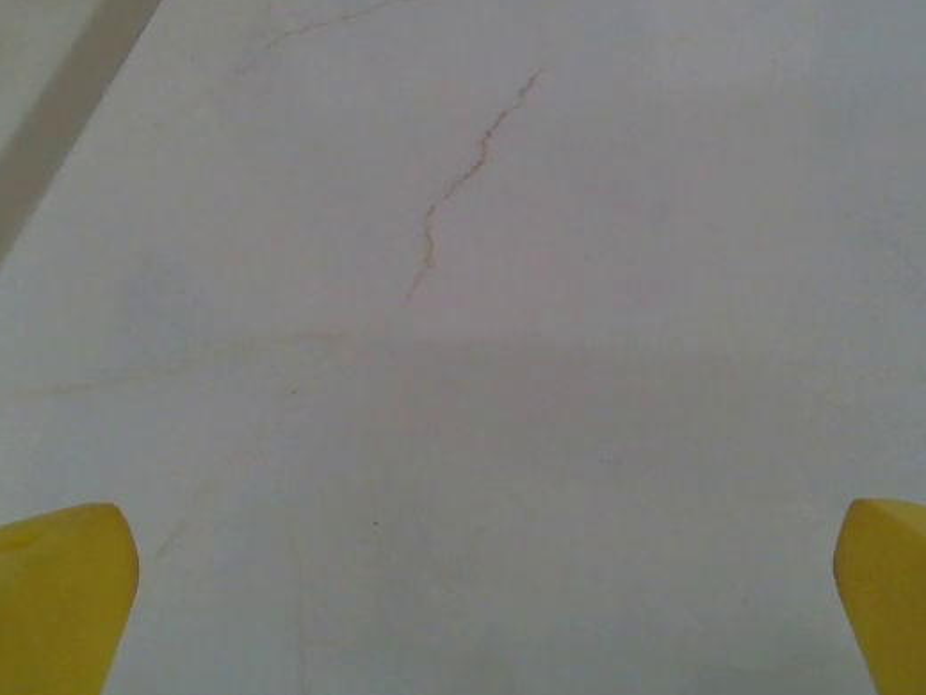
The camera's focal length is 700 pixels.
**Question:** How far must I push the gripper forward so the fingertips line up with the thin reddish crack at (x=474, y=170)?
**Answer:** roughly 15.1 centimeters

